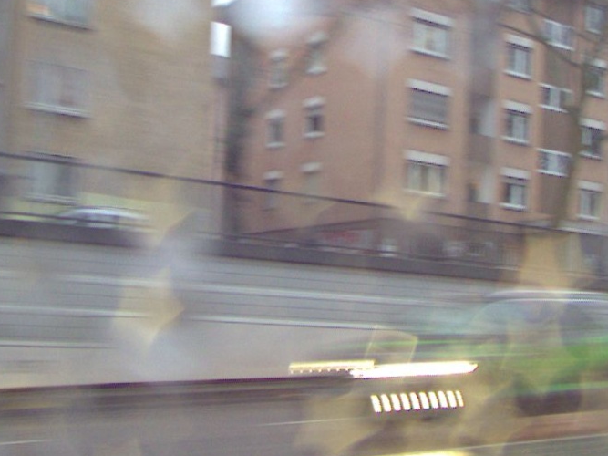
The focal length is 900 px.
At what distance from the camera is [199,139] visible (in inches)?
1221

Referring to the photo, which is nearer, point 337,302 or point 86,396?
point 86,396

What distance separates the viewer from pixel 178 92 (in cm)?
3065

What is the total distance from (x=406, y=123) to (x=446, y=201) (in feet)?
11.8

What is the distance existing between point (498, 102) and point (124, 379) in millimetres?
28478

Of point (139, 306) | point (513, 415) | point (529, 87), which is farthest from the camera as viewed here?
point (529, 87)

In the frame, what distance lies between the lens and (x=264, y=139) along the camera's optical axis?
42.8 meters

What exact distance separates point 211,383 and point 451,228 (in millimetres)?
24379

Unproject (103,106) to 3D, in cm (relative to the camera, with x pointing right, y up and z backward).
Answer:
(-657, 383, -2899)

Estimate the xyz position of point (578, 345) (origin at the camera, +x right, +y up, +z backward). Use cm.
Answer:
(304, -127, -1037)

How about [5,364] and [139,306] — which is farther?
[139,306]

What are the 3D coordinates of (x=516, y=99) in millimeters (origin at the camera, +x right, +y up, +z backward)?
(9023, 5283, -40214)

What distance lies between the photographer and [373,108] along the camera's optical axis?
36.3 m

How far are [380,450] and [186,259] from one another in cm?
629

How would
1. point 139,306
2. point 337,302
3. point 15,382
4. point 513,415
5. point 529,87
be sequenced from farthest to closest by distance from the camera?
point 529,87
point 337,302
point 139,306
point 15,382
point 513,415

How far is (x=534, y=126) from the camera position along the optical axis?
40710mm

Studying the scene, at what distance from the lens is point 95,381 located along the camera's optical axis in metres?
13.9

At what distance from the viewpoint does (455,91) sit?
125ft

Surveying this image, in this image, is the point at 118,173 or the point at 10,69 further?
the point at 118,173

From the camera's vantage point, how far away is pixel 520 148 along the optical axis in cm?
4022

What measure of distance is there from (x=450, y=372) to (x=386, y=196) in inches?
1031

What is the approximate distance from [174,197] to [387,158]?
9.52 m

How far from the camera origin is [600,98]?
43.4 meters
